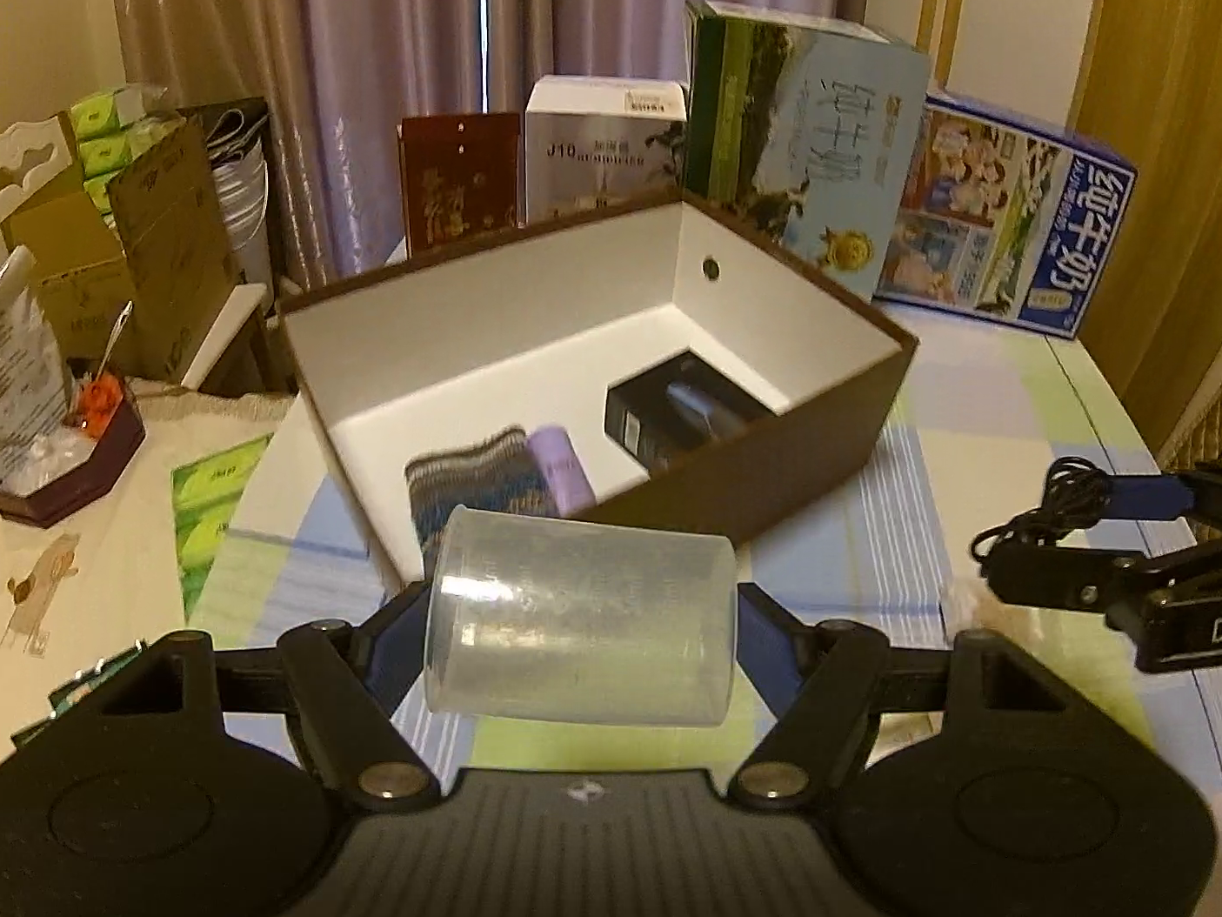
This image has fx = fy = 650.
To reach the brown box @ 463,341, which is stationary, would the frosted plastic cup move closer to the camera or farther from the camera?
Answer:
farther
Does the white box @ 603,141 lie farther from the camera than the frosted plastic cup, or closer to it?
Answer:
farther
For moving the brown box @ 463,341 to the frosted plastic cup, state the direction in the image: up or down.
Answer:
down
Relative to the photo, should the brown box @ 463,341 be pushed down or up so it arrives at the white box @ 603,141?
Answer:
up
